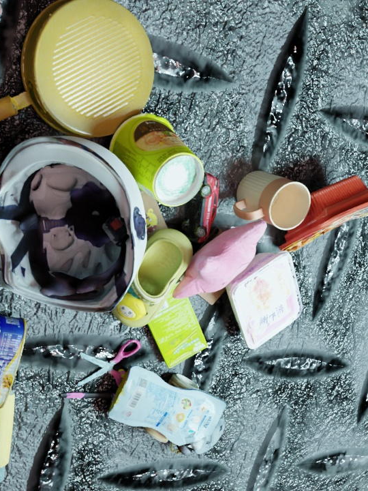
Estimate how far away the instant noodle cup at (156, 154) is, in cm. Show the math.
Opposite edges: (127, 119), (191, 199)
True size across the view: about 14.7 cm
Apparent size = sqrt((191 - 127)^2 + (199 - 119)^2) = 102 px
Focal length: about 630 px
Depth = focal length * true size / apparent size = 630 * 14.7 / 102 = 90.8 cm
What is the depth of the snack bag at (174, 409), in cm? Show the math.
Opposite edges: (116, 391), (221, 433)
True size across the view: about 20.0 cm
Apparent size = sqrt((221 - 116)^2 + (433 - 391)^2) = 113 px
Depth = focal length * true size / apparent size = 630 * 20.0 / 113 = 111.5 cm
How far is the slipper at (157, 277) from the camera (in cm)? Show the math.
Opposite edges: (178, 230), (130, 327)
True size across the view: about 17.2 cm
Apparent size = sqrt((178 - 130)^2 + (327 - 230)^2) = 108 px
Depth = focal length * true size / apparent size = 630 * 17.2 / 108 = 100.3 cm
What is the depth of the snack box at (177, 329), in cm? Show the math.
Opposite edges: (169, 298), (195, 354)
True size across the view: about 11.0 cm
Apparent size = sqrt((195 - 169)^2 + (354 - 298)^2) = 62 px
Depth = focal length * true size / apparent size = 630 * 11.0 / 62 = 111.8 cm
